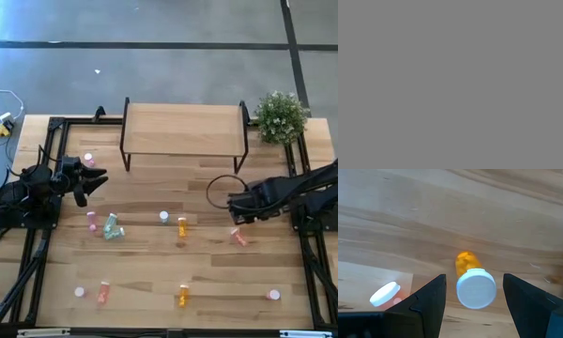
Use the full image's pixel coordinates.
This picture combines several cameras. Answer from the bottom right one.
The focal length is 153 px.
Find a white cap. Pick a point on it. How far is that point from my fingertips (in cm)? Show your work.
Where the fingertips would meet: at (477, 279), depth ≈ 10.9 cm
White cap: at (474, 287), depth ≈ 9.6 cm
Forward = object depth - fingertip depth = 9.6 - 10.9 = -1.3 cm
Right of the fingertips ≈ -0.3 cm
Down from the fingertips ≈ 0.2 cm
Distance = sqrt(forward^2 + right^2 + down^2) = sqrt((-1.3)^2 + (-0.3)^2 + 0.2^2) = 1.3 cm
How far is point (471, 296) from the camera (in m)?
0.097
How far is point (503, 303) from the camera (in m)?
0.180
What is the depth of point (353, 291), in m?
0.155
